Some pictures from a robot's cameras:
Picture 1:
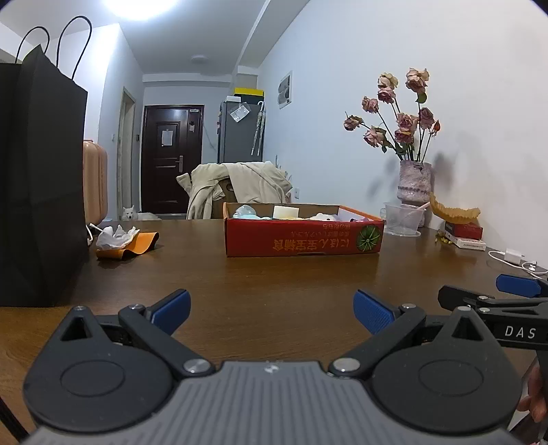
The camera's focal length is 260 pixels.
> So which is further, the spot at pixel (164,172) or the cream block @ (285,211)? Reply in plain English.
the spot at pixel (164,172)
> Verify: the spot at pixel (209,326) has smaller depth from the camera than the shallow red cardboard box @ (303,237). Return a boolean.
True
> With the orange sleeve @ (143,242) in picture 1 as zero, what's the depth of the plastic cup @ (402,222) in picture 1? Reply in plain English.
by 233mm
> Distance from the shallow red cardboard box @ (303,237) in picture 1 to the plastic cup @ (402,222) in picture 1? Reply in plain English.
They're about 397mm apart.
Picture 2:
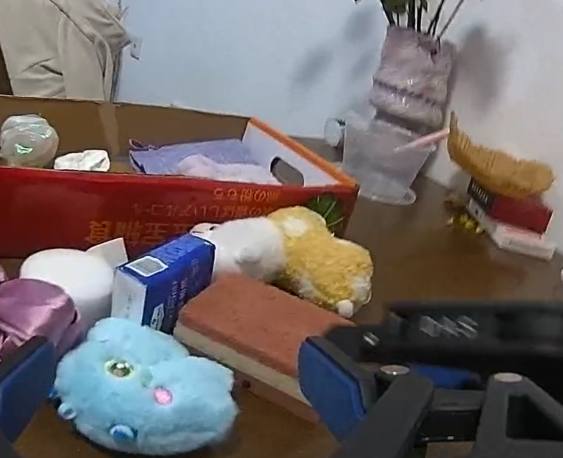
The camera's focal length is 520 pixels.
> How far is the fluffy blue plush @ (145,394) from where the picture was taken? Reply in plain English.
It's 215mm away.
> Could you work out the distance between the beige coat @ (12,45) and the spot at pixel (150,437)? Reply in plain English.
1066mm
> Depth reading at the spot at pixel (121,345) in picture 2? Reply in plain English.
Around 235mm.
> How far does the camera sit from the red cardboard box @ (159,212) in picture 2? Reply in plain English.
Around 378mm.
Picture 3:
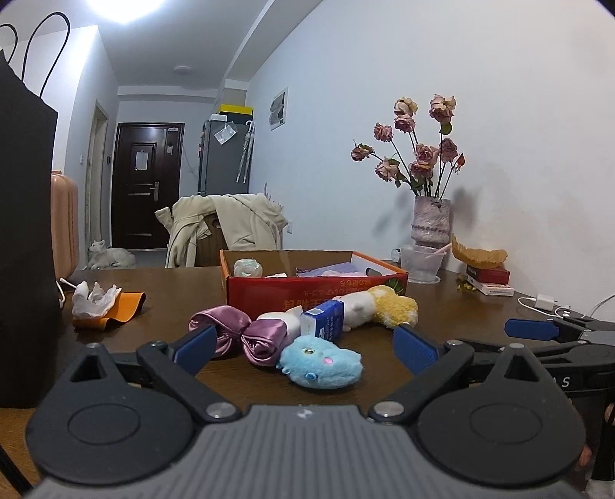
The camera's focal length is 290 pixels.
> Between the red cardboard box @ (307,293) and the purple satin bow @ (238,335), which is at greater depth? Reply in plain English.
That would be the red cardboard box.
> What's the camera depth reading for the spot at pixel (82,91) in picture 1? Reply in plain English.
That's 329mm.
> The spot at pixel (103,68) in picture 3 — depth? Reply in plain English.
Looks like 2250mm.
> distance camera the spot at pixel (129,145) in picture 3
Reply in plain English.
3767mm.
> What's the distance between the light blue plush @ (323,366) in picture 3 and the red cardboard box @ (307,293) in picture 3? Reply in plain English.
Roughly 190mm.
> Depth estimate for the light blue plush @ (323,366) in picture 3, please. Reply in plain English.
It's roughly 266mm from the lens.
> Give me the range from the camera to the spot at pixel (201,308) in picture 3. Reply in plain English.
Maybe 459mm.
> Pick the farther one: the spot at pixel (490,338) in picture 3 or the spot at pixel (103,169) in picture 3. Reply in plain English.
The spot at pixel (103,169) in picture 3.
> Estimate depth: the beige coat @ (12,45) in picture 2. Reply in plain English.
Estimated at 988mm.
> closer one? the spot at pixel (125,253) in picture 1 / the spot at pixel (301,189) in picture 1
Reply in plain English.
The spot at pixel (125,253) in picture 1 is the nearer one.
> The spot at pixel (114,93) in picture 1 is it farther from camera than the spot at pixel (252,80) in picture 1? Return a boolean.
False
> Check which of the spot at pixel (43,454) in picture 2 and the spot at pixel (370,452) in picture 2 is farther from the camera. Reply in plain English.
The spot at pixel (43,454) in picture 2 is farther.
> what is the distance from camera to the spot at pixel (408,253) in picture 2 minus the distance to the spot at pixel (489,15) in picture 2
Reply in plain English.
Roughly -242mm.
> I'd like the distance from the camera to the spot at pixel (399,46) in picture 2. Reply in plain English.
That's 807mm.
